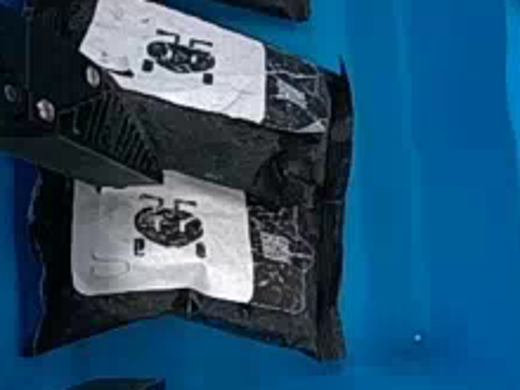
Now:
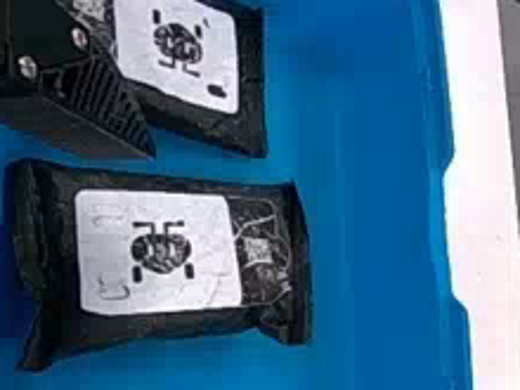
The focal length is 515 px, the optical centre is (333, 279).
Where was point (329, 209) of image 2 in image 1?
[391, 79]
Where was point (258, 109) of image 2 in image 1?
out of view
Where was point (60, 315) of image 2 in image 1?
moved
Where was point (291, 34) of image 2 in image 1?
out of view
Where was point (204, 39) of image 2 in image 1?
out of view
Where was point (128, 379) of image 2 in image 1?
hidden
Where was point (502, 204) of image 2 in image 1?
out of view
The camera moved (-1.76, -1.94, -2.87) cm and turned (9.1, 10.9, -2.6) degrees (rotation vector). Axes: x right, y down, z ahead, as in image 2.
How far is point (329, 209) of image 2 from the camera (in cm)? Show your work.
Same point in image 1: (391, 79)
Lens distortion: small
Corrected for the turn = (391, 79) rotated by (-9.1, -10.9, 2.6) degrees = (299, 170)
Parallax in y = 170 - 209 = -39 px
Pixels from centre = 170 - 279 = -109 px
Depth = (focal length · move down - pixels from centre · move ahead) / parallax = (515 · (-1.94) - (-109) · (-2.87)) / (-39) = (-999.1 - 312.83) / (-39) = -1311.93 / (-39) = 33.6 cm
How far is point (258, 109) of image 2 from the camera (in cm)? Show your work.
Same point in image 1: out of view, so can't triangulate
Depth by eye ≈ 28.4 cm
